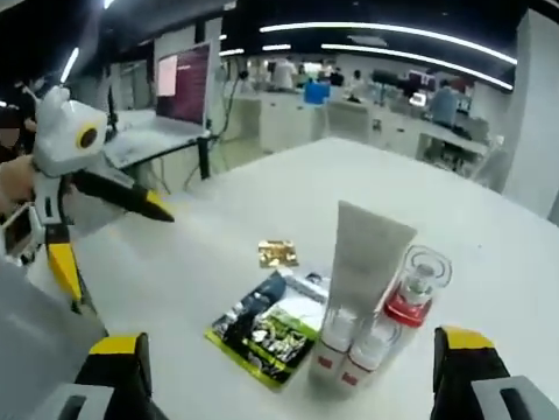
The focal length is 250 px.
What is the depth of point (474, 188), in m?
0.80
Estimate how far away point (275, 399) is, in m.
0.21
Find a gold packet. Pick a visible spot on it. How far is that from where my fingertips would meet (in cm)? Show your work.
Where the fingertips would meet: at (312, 327), depth: about 12.8 cm
Gold packet: at (276, 253), depth: about 42.0 cm
Ahead = object depth - fingertip depth = 42.0 - 12.8 = 29.2 cm
Right of the fingertips: about -3.8 cm
Down from the fingertips: about -0.9 cm
Straight-line distance = sqrt(ahead^2 + right^2 + down^2) = sqrt(29.2^2 + (-3.8)^2 + (-0.9)^2) = 29.5 cm
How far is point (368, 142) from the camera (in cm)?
191.4
